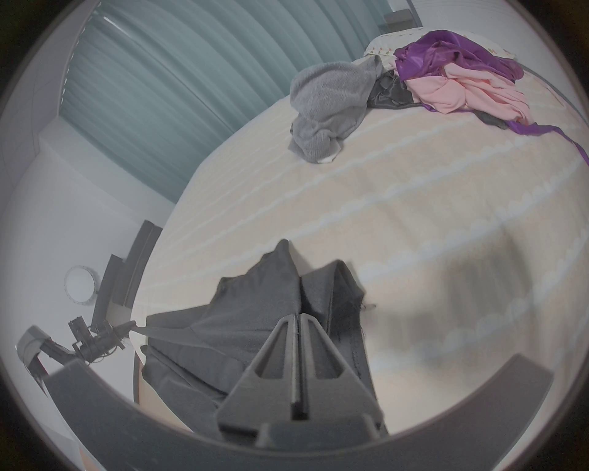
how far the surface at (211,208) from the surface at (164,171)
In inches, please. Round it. 80in or so.
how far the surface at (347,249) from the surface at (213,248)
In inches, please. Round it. 11in or so.
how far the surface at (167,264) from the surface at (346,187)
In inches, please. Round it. 24in or so.
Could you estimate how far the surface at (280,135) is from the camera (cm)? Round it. Around 42cm.
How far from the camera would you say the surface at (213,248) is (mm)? Roughly 310mm.
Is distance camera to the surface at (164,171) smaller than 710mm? No
